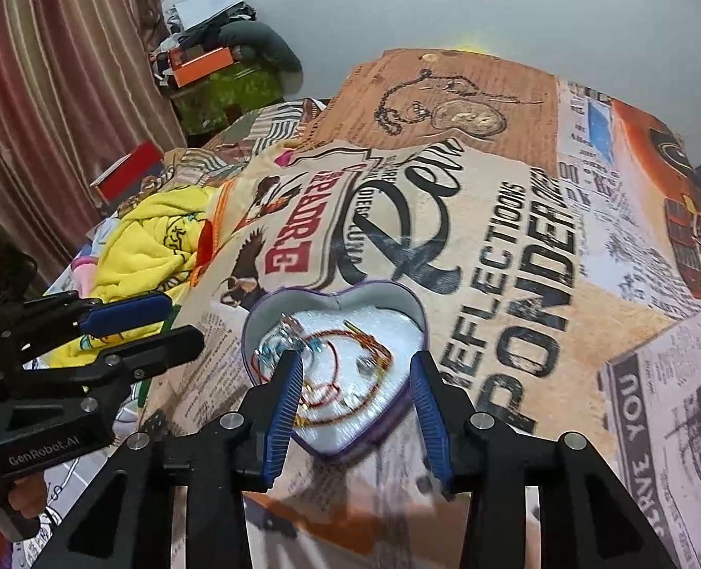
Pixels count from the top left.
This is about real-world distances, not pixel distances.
From the spot at (x=418, y=45) to the spot at (x=208, y=258) it is 129.0 cm.
The range from the camera to the spot at (x=321, y=358) is 16.9 cm.
The spot at (x=396, y=358) appears at a camera distance of 15.7 cm.
